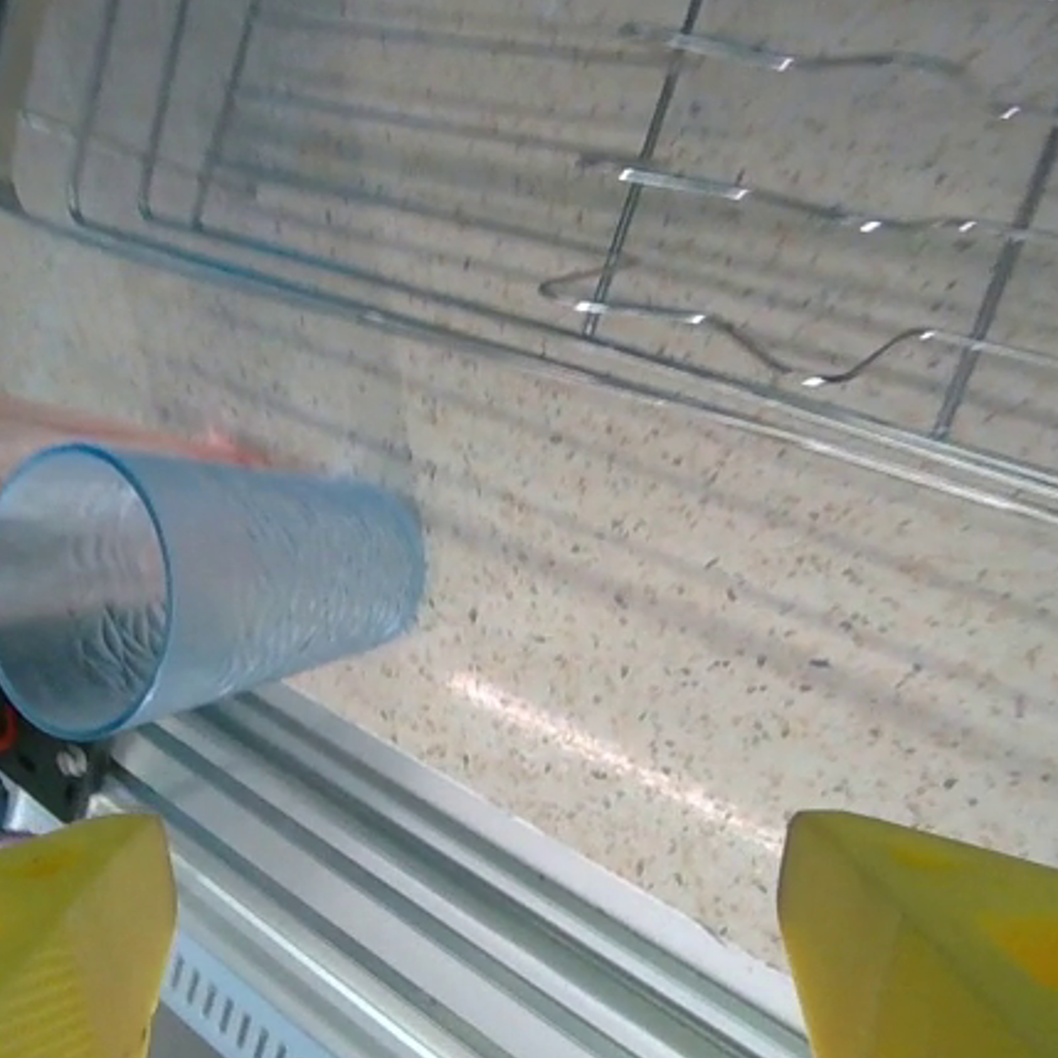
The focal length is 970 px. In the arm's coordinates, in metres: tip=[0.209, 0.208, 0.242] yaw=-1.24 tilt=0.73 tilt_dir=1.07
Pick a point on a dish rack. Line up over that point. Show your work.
Dish rack: pixel (864, 183)
Going straight down, the gripper lands at: (867, 653)
Gap right in the image ≈ 0.004 m
Gap up in the image ≈ 0.142 m
Image right, in the arm's axes = (cos(yaw), sin(yaw)) = (cos(-1.24), sin(-1.24)) = (0.325, -0.946)
Image up, in the arm's axes = (-sin(yaw), cos(yaw)) = (0.946, 0.325)
Move = gap right × image right + gap up × image up = 0.004 × (0.325, -0.946) + 0.142 × (0.946, 0.325) = (0.136, 0.042) m
Goal = tip + move = (0.209, 0.208) + (0.136, 0.042) = (0.345, 0.250) m
Length of the move = √(0.136² + 0.042²) = 0.142 m
Lined up before the move (within 0.02 m)? 0.142 ≥ 0.02, so no
